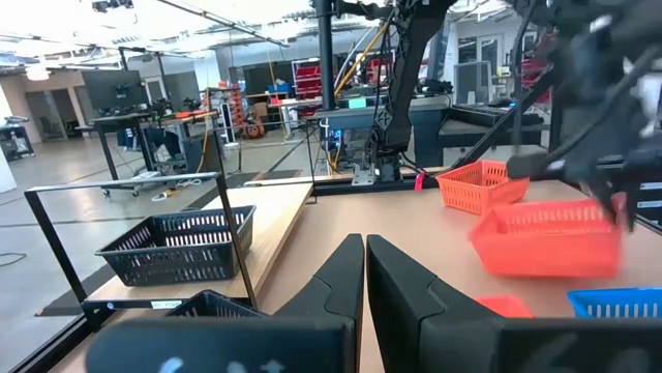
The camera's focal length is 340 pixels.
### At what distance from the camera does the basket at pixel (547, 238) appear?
~36.8 cm.

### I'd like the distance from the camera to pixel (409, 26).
~55.4 cm.

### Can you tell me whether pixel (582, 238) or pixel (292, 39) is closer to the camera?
Pixel (582, 238).

